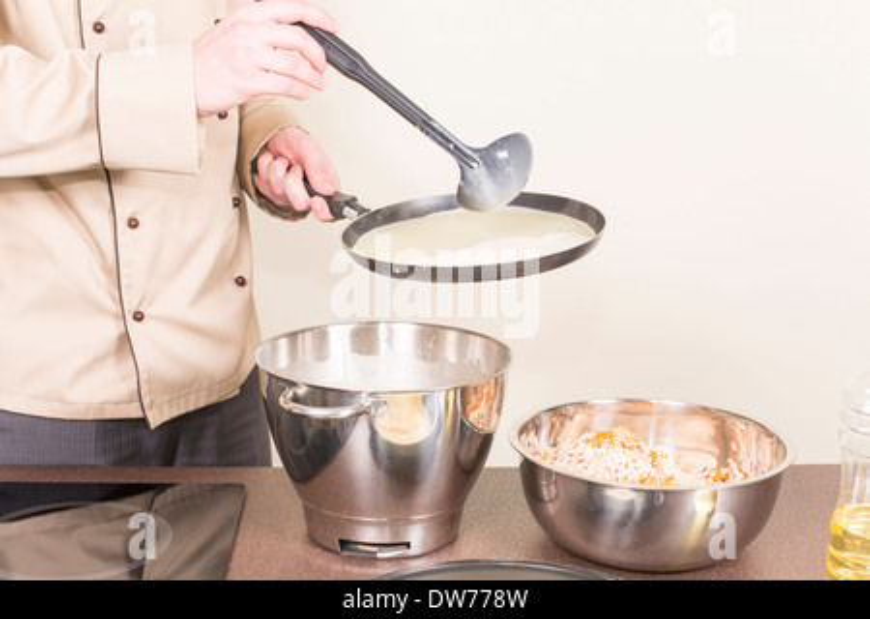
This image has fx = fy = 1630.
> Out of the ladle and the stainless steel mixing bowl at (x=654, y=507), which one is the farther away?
ladle
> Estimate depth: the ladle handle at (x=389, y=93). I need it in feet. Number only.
5
